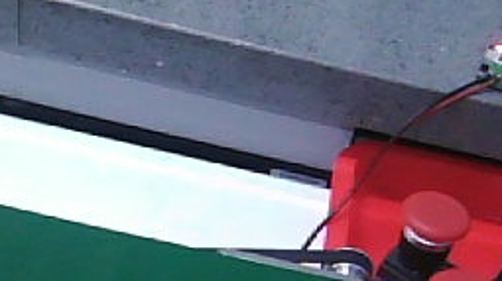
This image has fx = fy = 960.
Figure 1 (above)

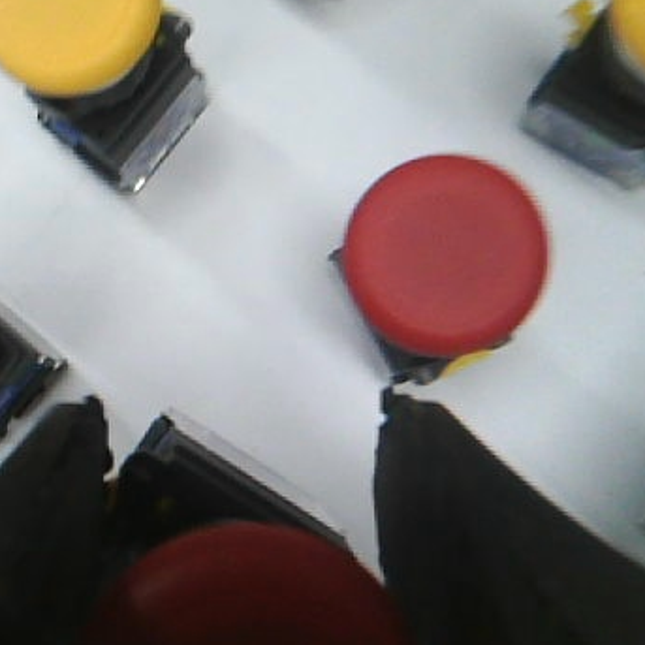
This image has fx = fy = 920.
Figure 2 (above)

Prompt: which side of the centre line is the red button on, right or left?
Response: Right

